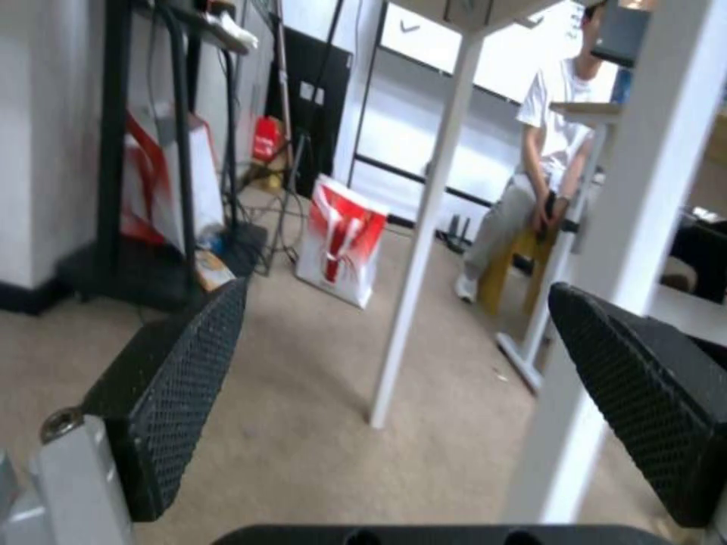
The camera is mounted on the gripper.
For this image, determine the depth of the surface at (x=329, y=488).
2.2 ft
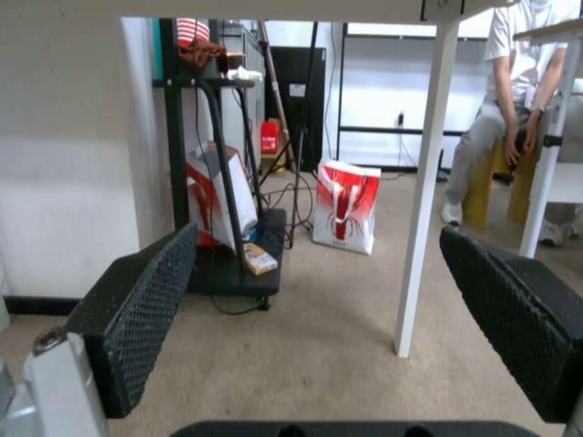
For this image, determine the depth of the surface at (x=268, y=108).
8.8 ft
